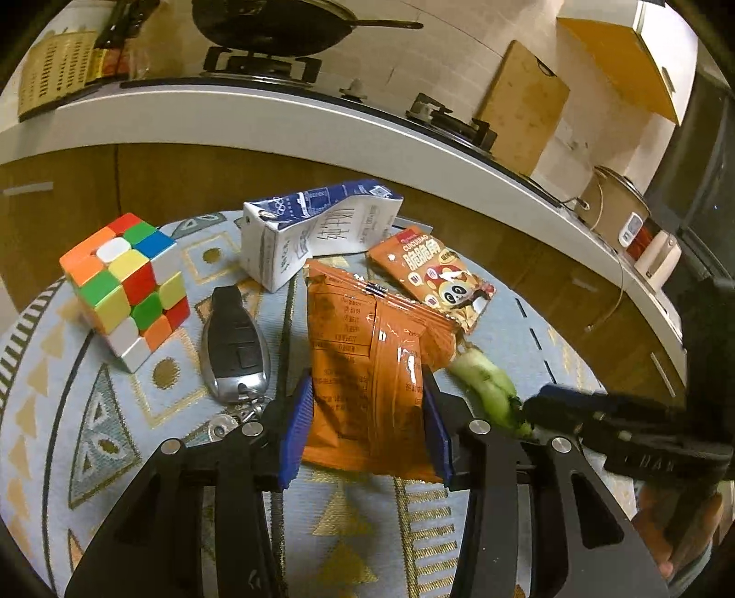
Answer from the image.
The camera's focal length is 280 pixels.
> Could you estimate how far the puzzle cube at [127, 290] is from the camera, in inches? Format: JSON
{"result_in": 3.6}
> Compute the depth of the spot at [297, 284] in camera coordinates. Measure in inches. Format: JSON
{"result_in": 7.7}
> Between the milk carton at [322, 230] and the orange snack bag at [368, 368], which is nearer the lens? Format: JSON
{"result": "orange snack bag"}
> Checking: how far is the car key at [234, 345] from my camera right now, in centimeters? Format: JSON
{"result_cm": 13.5}
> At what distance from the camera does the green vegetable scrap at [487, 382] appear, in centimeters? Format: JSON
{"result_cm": 16.6}
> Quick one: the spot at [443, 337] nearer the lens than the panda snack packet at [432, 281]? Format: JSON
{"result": true}
